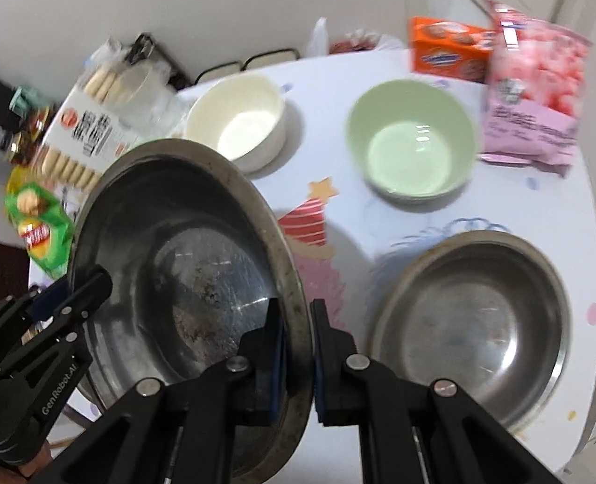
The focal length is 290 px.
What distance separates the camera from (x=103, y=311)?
0.546ft

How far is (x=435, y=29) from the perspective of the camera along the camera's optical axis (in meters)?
0.222

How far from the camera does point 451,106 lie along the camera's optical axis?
0.212m

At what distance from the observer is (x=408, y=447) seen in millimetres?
47

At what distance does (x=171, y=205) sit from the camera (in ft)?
0.510

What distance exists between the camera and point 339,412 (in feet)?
0.215

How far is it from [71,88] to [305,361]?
155.3cm

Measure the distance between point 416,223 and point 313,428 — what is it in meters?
0.224

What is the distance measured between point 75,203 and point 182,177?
17.34 inches

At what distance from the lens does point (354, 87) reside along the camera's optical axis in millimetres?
297

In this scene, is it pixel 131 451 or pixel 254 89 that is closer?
pixel 131 451

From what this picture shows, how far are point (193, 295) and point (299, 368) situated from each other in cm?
10.3

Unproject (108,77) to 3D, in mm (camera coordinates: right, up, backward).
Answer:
(-262, 225, -283)

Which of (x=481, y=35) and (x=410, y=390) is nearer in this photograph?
(x=410, y=390)

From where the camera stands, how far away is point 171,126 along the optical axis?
1.007 ft

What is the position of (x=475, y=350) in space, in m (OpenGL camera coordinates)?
(0.163, -0.100, -0.213)

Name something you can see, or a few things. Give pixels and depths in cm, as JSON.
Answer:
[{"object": "green bowl", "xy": [409, 142], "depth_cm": 26.6}, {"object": "round table", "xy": [400, 222], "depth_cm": 25.8}]

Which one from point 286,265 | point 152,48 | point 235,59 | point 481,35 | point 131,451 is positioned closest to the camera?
point 131,451
